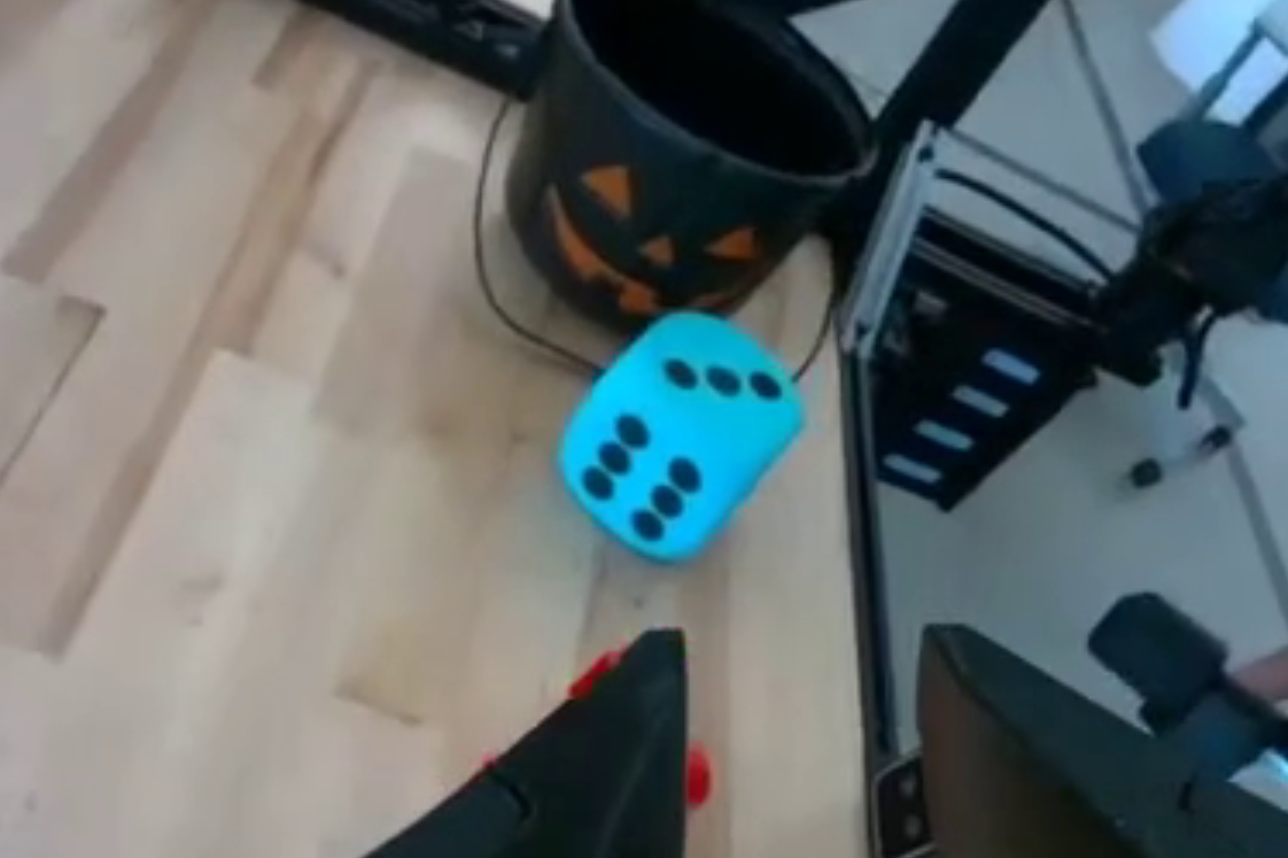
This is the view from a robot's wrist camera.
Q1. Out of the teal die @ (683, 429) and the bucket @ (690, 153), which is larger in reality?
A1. the bucket

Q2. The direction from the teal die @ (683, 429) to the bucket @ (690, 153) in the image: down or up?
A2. up

